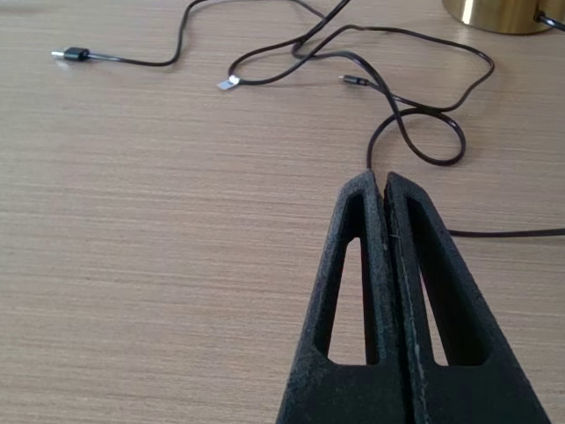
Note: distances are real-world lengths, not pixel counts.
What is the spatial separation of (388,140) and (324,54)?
12.5 cm

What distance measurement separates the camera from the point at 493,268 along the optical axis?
335 mm

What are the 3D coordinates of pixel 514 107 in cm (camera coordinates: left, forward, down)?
(-18.5, 43.7, -8.4)

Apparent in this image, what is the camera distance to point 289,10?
0.550 metres

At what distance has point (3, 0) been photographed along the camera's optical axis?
0.575 metres

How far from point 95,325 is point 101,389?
0.129ft

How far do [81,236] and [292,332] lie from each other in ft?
0.493

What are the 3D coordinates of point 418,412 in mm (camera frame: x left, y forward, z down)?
(-18, 73, 26)

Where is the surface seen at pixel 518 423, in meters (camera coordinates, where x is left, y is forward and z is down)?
(-0.030, 0.069, 0.027)

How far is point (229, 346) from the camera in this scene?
1.006 feet

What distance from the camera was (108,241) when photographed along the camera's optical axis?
1.184 ft

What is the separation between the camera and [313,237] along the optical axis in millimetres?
356

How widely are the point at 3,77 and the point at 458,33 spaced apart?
39.4 centimetres

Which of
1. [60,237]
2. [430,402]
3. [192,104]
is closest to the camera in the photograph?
[430,402]

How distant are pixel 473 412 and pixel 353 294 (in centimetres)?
24.6

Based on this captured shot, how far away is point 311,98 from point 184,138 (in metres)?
0.105

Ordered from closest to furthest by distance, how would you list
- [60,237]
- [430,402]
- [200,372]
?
[430,402] → [200,372] → [60,237]

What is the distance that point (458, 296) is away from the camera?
9.1cm

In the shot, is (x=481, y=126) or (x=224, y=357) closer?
(x=224, y=357)

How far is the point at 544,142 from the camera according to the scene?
40.9 cm

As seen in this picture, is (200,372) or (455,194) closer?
(200,372)

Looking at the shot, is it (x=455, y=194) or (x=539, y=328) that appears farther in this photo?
(x=455, y=194)

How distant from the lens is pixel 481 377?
7.6 centimetres
